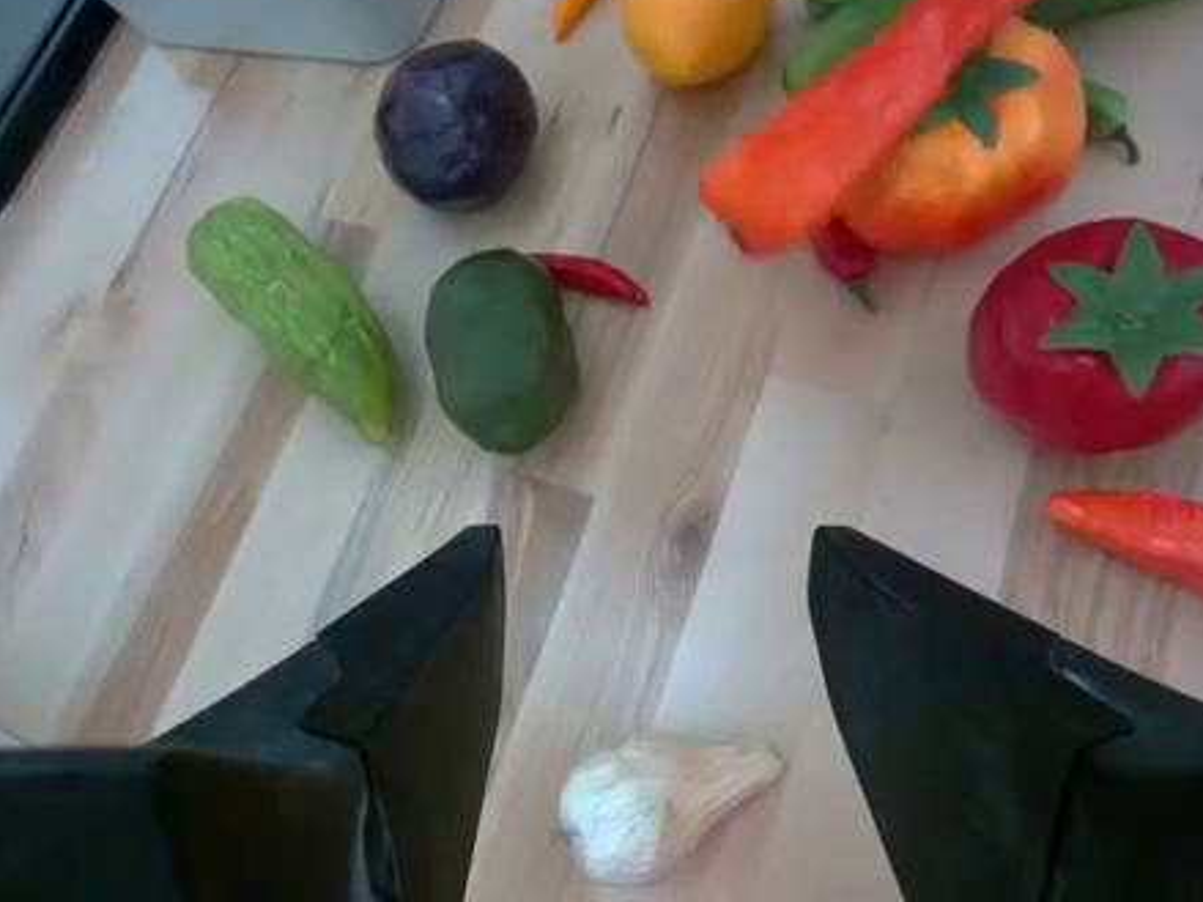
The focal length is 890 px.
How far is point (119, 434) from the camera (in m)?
0.38
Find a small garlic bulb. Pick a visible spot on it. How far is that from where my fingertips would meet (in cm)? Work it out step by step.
Where the fingertips would meet: at (658, 573), depth: about 11.0 cm
Small garlic bulb: at (667, 807), depth: about 24.1 cm
Forward = object depth - fingertip depth = 24.1 - 11.0 = 13.1 cm
Right of the fingertips: about 1.5 cm
Down from the fingertips: about 8.7 cm
Distance = sqrt(forward^2 + right^2 + down^2) = sqrt(13.1^2 + 1.5^2 + 8.7^2) = 15.8 cm
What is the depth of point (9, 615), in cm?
36.4
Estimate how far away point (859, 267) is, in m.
0.31
